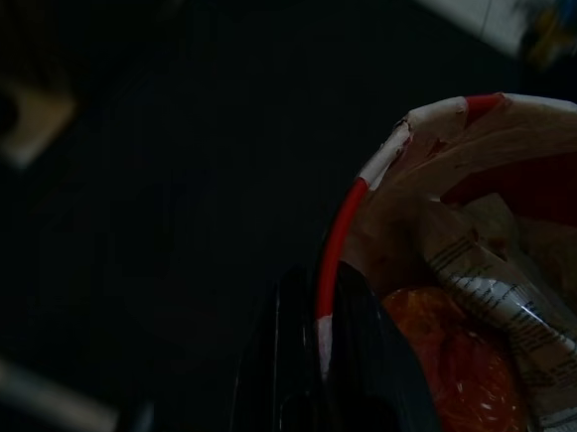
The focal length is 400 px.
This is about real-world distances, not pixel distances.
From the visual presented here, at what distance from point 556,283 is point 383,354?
0.103 meters

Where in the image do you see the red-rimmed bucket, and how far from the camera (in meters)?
(360, 191), 0.083 meters

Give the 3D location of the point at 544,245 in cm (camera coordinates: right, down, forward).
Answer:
(9.0, 1.0, 14.2)

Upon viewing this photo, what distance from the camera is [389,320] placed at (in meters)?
0.079

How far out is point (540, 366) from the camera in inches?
4.82

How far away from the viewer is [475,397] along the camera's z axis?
120 millimetres

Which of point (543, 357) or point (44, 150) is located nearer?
point (543, 357)

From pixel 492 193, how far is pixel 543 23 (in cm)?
128.6

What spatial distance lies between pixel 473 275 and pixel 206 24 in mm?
931

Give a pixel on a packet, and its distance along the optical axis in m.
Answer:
(504, 307), 0.125 m

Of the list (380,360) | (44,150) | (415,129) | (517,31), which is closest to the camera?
(380,360)

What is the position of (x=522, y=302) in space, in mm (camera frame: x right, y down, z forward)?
(72, 27, 124)

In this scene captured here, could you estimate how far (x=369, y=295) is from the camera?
8.1 centimetres

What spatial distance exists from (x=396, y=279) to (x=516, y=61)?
4.237ft

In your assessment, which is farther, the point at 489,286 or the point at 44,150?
the point at 44,150

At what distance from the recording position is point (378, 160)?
8.3 cm

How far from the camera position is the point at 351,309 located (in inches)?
3.03

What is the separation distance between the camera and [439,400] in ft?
0.393

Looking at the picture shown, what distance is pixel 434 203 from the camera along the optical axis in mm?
127
